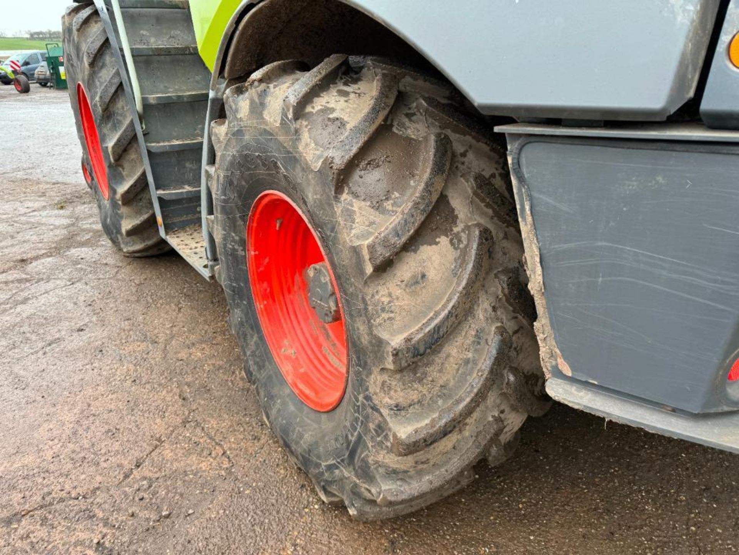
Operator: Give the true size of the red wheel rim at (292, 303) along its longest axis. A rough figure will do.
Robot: Roughly 3 feet.
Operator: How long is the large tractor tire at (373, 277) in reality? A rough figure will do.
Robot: Roughly 4 feet.
